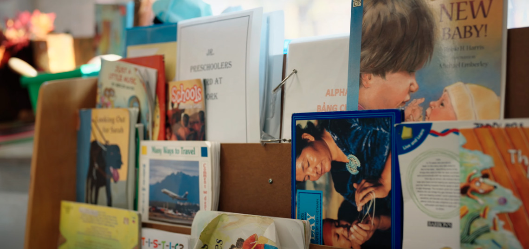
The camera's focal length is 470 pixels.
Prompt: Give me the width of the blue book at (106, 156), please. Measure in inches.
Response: about 4.9 inches

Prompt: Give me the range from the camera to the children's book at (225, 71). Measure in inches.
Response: about 36.2 inches

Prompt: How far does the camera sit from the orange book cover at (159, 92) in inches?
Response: about 38.6 inches

